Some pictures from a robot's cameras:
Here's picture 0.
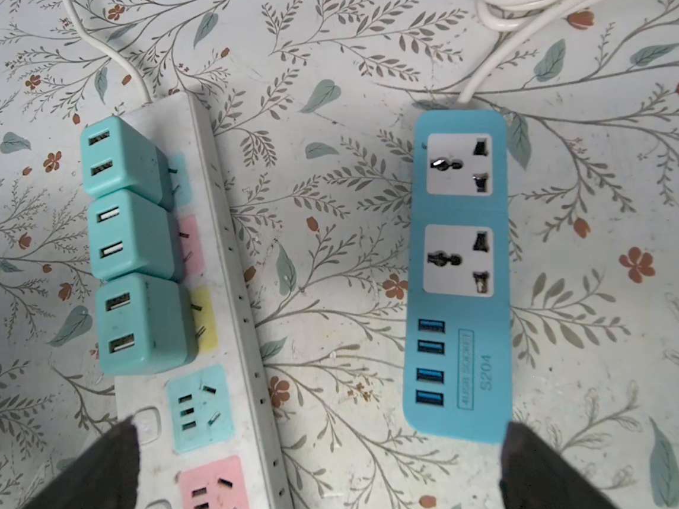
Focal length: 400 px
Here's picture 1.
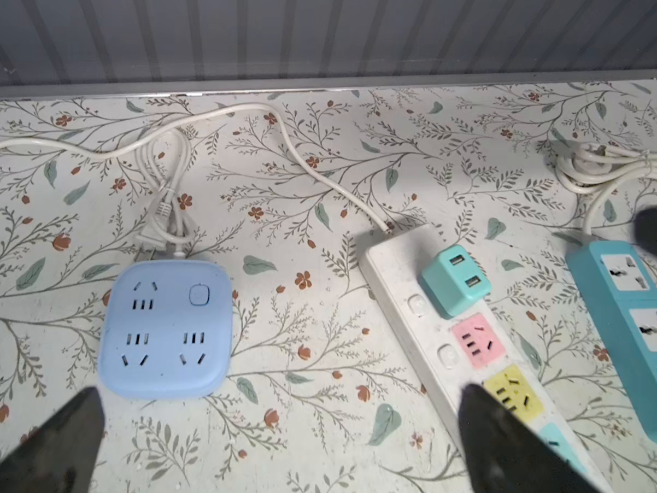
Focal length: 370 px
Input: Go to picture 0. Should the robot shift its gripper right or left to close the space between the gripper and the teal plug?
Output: left
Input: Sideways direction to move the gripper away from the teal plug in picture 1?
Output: left
